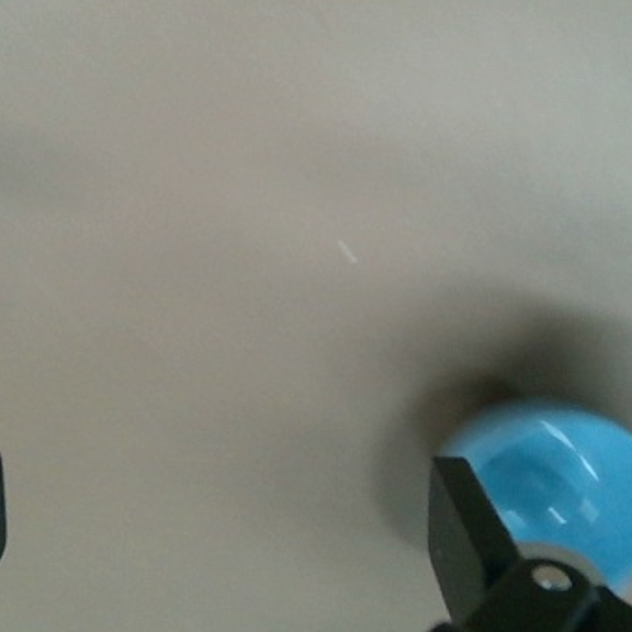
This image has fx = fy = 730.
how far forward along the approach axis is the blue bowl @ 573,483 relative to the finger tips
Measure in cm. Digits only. 25.1
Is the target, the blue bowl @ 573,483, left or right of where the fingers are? right
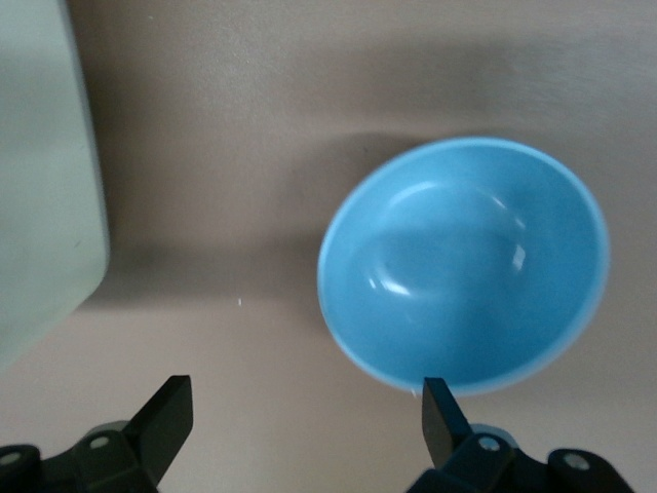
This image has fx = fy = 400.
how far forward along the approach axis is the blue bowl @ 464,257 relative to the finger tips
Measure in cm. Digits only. 7.4
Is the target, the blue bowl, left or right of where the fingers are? right
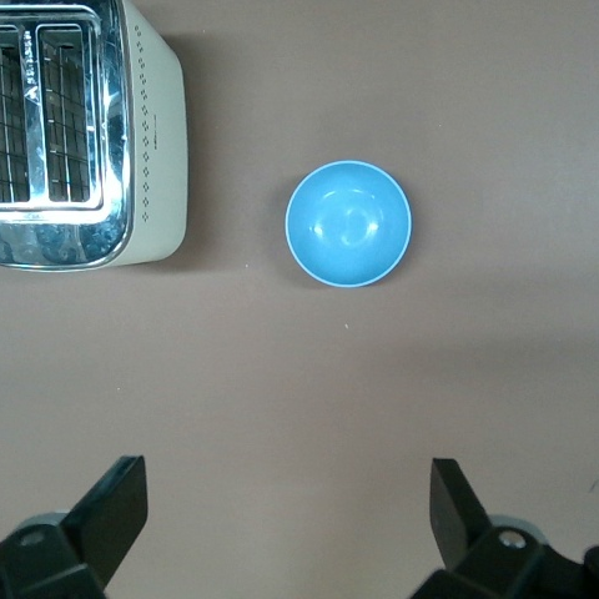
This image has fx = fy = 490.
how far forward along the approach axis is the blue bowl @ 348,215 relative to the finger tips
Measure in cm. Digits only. 40.4
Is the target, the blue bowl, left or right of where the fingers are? right
